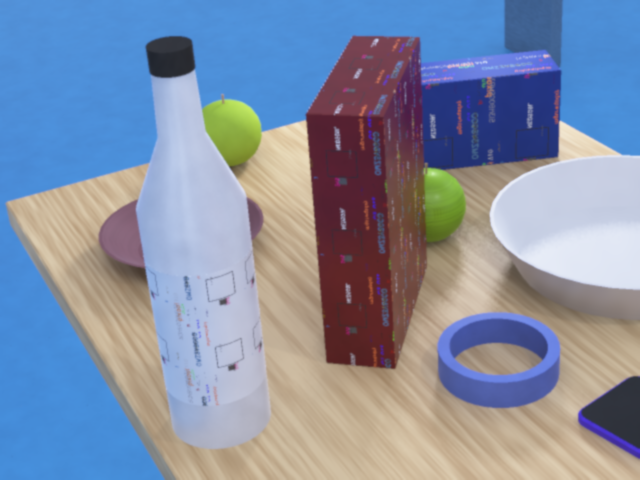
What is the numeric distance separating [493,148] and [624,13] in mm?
2755

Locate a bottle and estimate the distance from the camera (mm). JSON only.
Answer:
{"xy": [200, 267], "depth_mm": 801}

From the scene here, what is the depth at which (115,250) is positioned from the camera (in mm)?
1111

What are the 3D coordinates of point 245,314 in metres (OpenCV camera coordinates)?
(-0.052, 0.052, 0.838)

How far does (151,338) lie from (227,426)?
168 mm

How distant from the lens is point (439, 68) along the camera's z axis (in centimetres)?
122.8

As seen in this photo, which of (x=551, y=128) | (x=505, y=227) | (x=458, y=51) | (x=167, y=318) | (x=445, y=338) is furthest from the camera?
(x=458, y=51)

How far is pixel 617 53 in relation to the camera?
351.5cm

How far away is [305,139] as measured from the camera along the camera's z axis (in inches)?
52.49

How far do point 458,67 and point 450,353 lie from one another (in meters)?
0.407

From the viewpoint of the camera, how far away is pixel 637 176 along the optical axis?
113.9 centimetres

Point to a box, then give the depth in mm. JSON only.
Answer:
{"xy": [490, 110], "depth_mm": 1215}

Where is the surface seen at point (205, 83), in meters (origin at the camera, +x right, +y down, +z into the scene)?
(-0.340, -0.465, 3.539)

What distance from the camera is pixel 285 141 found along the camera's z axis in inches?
52.46

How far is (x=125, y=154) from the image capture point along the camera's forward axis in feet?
10.330

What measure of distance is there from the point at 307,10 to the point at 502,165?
2893 mm

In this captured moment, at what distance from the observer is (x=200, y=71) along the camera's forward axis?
3625 millimetres

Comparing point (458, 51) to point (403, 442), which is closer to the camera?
point (403, 442)

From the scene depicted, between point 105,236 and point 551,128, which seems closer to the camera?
point 105,236
